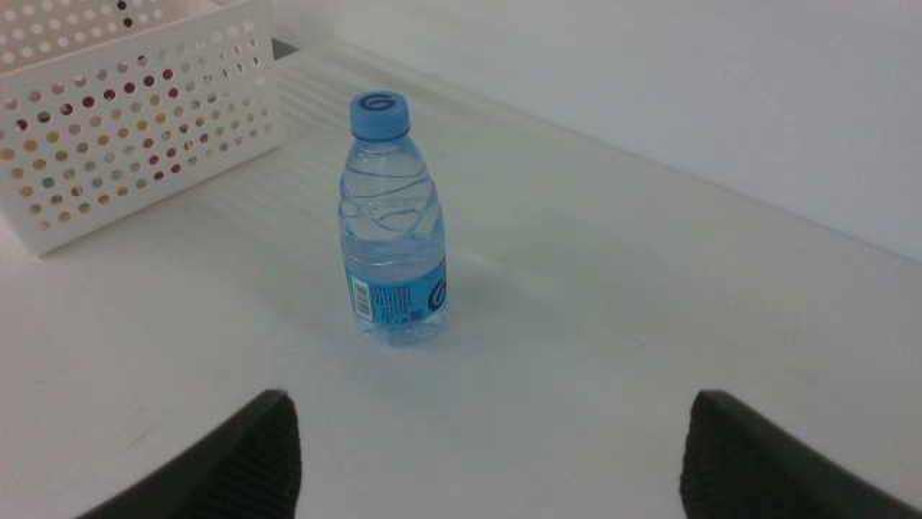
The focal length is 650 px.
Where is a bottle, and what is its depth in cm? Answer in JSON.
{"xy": [392, 225], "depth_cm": 37.4}
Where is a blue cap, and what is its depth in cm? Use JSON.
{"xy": [379, 108], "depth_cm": 34.8}
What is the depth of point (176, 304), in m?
0.474
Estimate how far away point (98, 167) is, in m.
0.507
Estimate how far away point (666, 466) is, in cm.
37.0
